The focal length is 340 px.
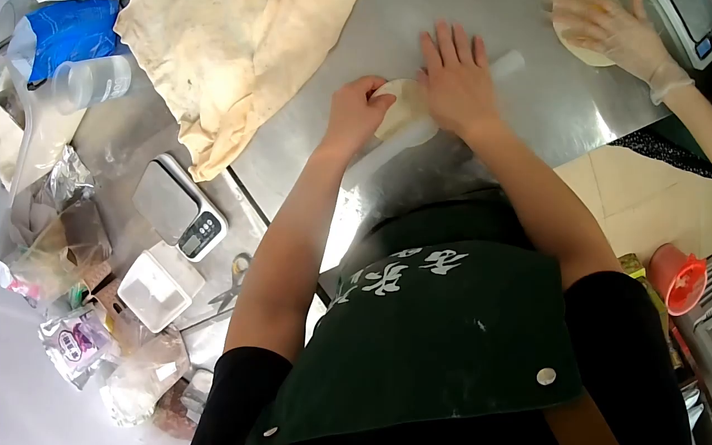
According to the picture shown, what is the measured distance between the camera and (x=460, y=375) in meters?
0.178

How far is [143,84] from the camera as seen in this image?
50.0 cm

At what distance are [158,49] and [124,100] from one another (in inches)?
5.08

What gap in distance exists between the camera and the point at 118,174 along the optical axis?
24.11 inches

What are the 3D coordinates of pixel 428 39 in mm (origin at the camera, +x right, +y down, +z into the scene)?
(98, -245, 403)

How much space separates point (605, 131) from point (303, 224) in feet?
1.546

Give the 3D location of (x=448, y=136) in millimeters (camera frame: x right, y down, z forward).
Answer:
(136, -128, 483)

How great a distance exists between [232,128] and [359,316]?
0.389 metres

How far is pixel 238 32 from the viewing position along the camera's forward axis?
43.3 centimetres

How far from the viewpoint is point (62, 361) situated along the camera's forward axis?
56.5 centimetres

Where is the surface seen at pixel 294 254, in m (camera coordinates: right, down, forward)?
(-0.064, 0.033, 0.353)

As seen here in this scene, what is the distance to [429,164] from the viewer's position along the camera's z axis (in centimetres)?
50.2

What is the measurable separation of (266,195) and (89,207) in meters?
0.501

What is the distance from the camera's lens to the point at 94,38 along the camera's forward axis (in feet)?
1.335

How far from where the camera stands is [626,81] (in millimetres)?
368

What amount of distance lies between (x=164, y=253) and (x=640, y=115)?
90.2 cm

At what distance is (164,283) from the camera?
732 millimetres
